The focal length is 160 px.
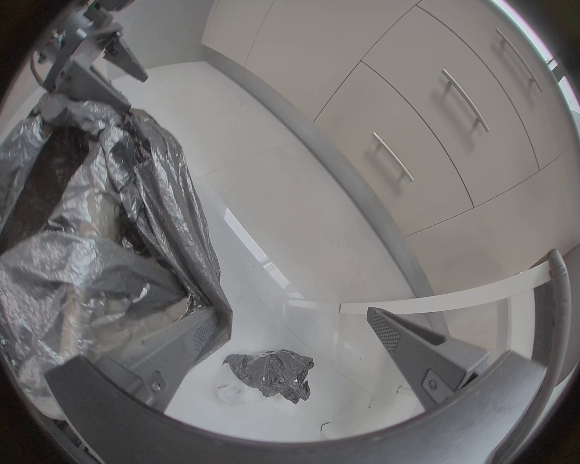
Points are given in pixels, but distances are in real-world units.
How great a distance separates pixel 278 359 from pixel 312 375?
0.498 ft

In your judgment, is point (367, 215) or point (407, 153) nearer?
point (407, 153)

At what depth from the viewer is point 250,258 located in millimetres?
310

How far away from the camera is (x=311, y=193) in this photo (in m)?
0.454

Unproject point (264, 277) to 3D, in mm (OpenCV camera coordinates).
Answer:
(-54, 93, 309)

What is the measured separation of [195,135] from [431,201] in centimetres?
65.5

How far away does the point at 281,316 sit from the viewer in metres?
0.296

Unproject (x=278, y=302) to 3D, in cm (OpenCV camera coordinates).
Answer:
(-2.4, 14.4, 30.4)

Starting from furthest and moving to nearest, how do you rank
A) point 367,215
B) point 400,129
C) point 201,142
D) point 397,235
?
point 367,215 → point 397,235 → point 201,142 → point 400,129

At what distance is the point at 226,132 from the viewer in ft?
1.287

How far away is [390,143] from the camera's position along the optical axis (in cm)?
31.7

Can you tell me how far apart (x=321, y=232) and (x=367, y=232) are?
21.1 cm

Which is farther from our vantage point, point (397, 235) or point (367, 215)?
point (367, 215)

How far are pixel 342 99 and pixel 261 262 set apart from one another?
1.482ft

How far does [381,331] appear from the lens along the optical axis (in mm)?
71

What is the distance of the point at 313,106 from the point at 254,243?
41.9 cm

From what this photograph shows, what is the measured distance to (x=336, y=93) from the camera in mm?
320

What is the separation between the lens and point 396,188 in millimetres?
371

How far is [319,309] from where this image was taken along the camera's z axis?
13.32 inches

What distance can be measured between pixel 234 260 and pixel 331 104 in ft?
1.518

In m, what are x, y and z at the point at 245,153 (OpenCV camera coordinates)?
(-0.124, -0.217, 0.396)

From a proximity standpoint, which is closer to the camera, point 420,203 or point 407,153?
point 407,153

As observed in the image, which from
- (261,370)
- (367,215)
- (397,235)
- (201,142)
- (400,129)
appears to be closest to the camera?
(261,370)
